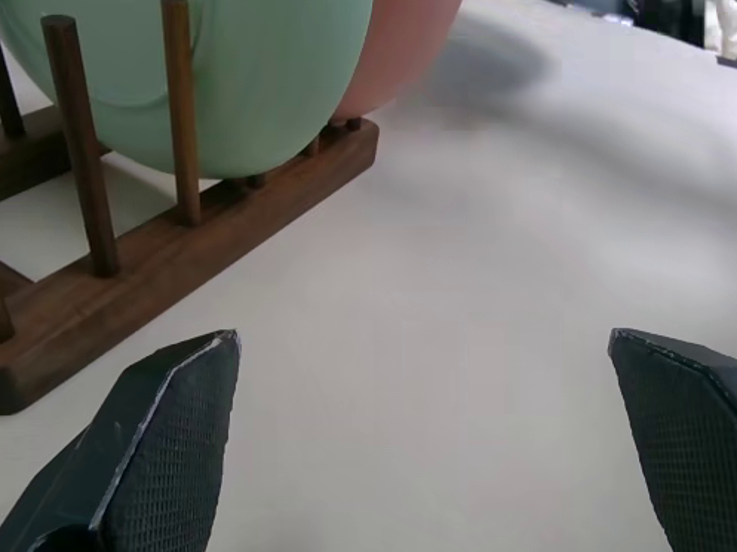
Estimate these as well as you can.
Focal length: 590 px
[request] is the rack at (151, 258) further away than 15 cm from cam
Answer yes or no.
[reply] yes
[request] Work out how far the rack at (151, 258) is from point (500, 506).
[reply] about 13.7 cm
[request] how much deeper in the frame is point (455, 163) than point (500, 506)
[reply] about 16.0 cm
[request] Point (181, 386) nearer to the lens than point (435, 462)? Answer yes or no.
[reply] yes
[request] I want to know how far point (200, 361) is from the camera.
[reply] about 8.4 cm
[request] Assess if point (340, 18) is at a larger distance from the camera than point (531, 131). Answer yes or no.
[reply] no
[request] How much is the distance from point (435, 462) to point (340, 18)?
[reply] about 13.3 cm
